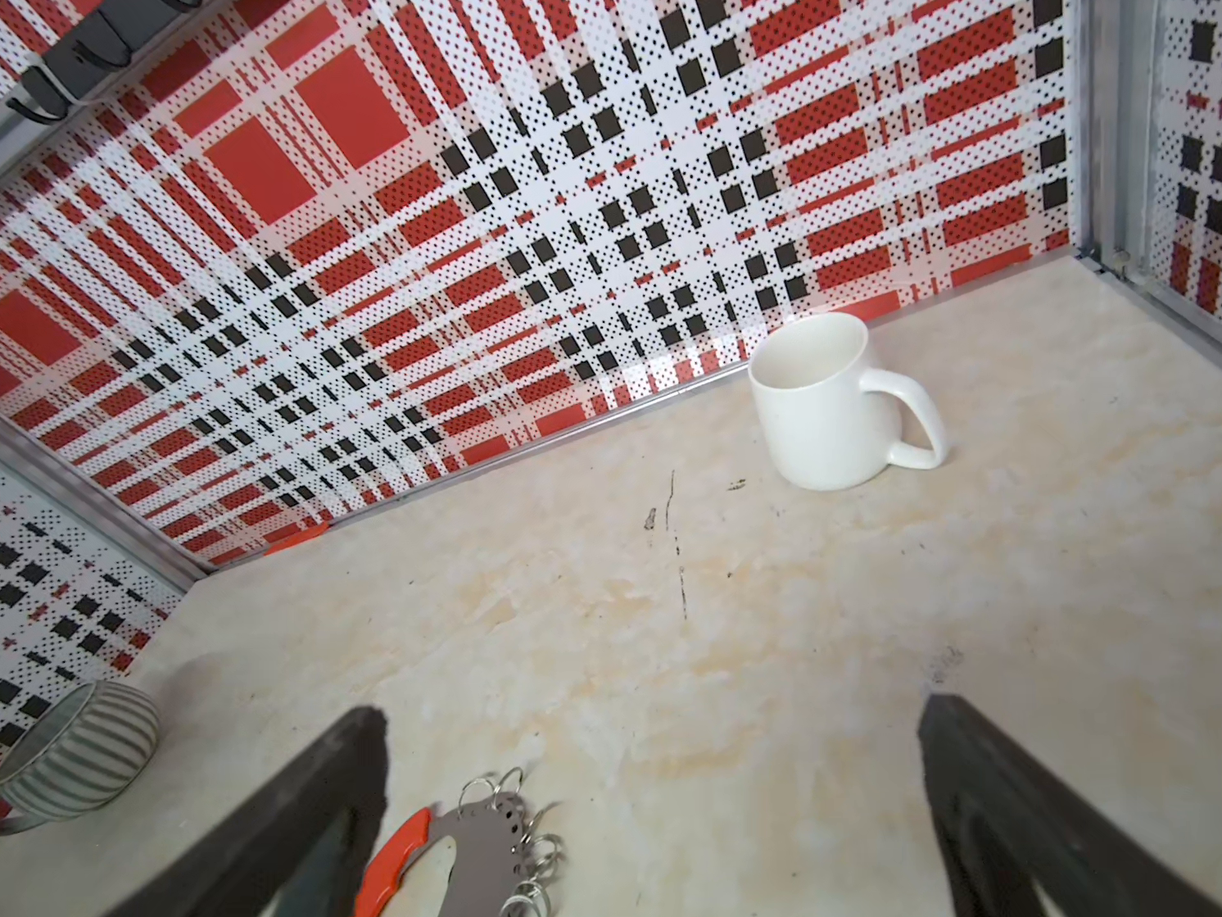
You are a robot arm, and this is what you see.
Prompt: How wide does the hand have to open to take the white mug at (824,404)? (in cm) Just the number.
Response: 10

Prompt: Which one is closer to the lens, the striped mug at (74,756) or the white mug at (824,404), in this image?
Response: white mug

